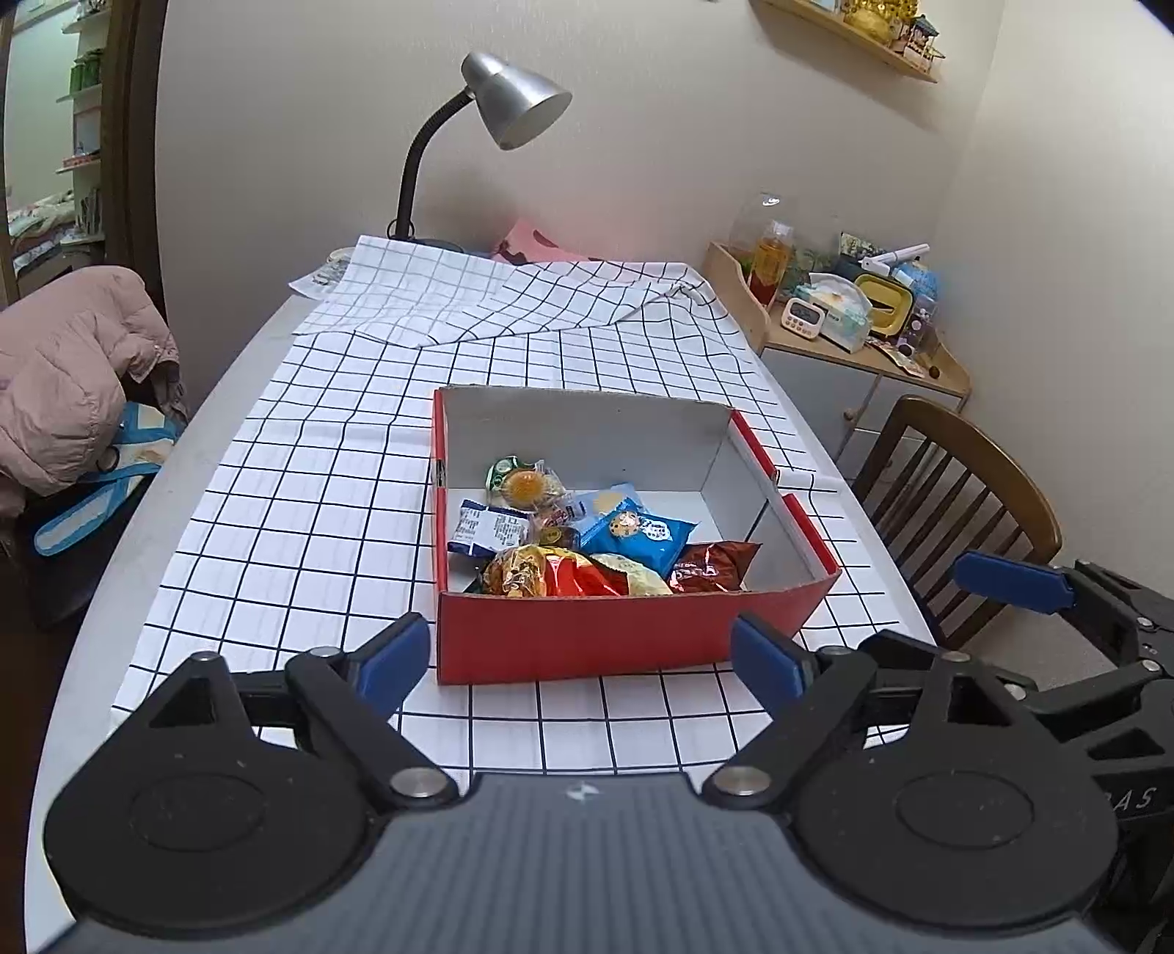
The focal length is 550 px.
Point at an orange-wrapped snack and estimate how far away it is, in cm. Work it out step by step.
Location: (523, 571)
Edges: (484, 572), (611, 569)
Size in pixels = sqrt((611 - 484)^2 + (572 - 569)^2) = 127 px
Physical size: about 8.5 cm
Distance from the camera = focal length * physical size / size in pixels = 550 * 8.5 / 127 = 36.8 cm
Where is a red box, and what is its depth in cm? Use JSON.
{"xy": [695, 461], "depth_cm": 54.7}
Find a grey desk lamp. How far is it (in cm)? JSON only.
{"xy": [519, 104], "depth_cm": 64.5}
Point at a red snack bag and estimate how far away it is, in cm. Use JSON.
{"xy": [706, 568], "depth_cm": 42.1}
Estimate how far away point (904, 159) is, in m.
0.969
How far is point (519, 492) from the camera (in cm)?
48.0
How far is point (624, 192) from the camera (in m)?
1.018
